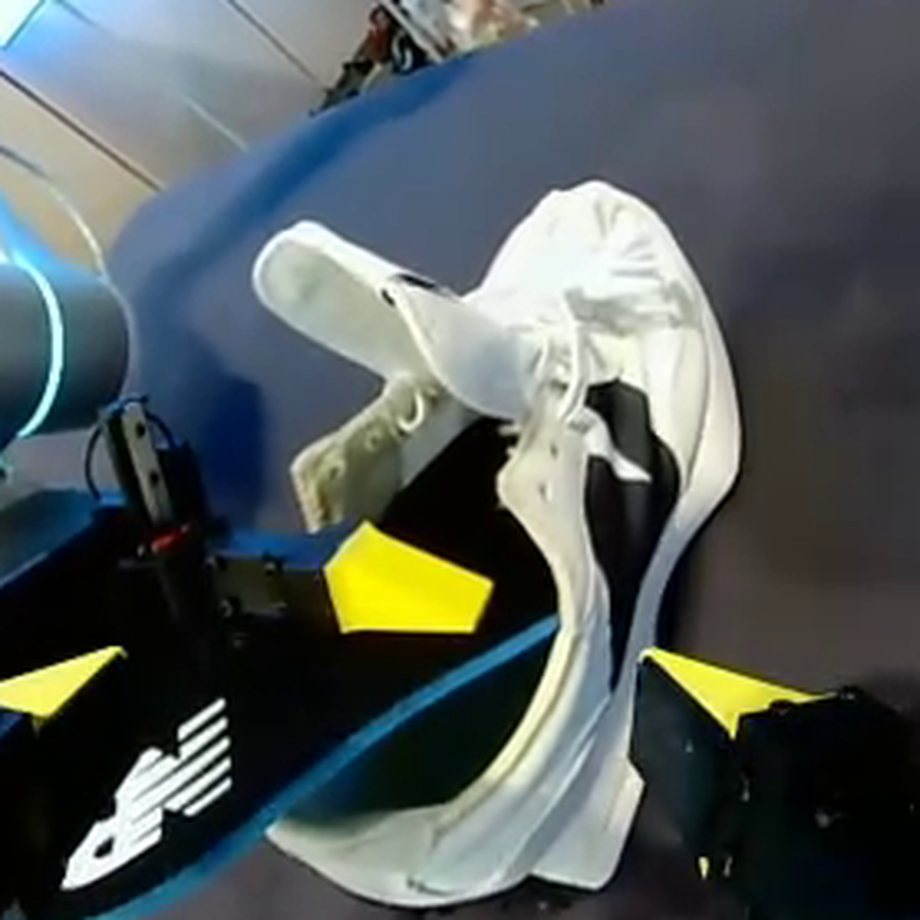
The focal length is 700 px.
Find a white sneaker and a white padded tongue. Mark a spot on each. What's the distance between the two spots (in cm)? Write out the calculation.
White sneaker: at (585, 357), depth ≈ 21.1 cm
White padded tongue: at (427, 341), depth ≈ 15.5 cm
Offset in the image plane ≈ 5.3 cm
Depth offset = 21.1 − 15.5 = 5.6 cm
Distance = √(offset in the image plane² + depth offset²) = √(5.3² + 5.6²) = 7.7 cm
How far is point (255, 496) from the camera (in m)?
0.434
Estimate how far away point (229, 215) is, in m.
0.717
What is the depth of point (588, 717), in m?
0.175
